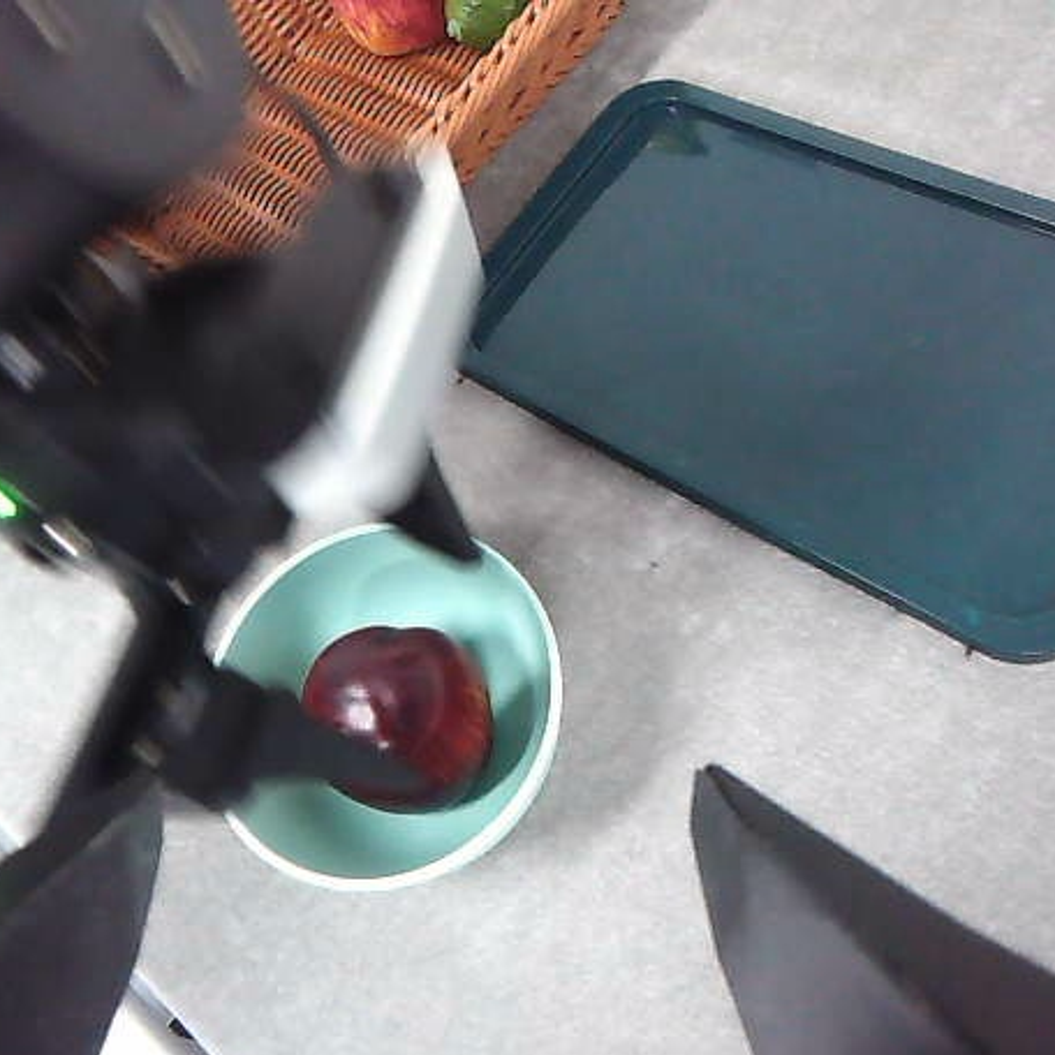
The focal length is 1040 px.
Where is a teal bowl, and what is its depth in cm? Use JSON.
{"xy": [528, 660], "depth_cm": 34.9}
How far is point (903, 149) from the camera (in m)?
0.42
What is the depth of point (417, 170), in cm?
19.3
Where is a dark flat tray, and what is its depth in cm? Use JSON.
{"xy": [824, 348], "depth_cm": 38.9}
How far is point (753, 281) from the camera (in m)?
0.41
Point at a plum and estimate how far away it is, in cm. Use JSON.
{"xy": [401, 716], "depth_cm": 31.7}
